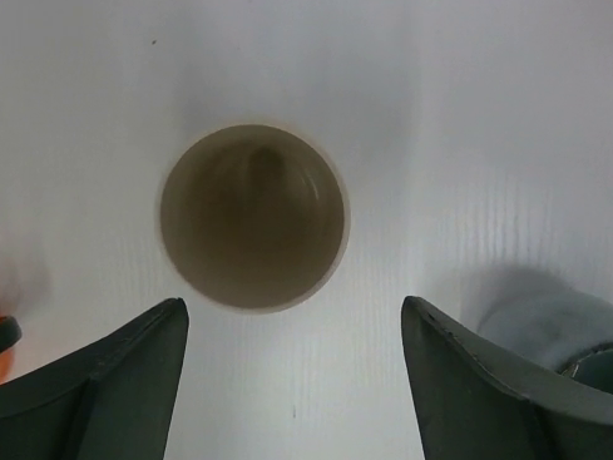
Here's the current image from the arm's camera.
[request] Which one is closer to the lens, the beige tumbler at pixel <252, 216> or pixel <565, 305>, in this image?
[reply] pixel <565, 305>
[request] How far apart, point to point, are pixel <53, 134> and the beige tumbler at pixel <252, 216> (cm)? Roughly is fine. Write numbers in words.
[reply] thirteen centimetres
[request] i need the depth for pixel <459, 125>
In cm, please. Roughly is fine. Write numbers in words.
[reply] twenty-nine centimetres
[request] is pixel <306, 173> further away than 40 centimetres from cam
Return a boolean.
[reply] false
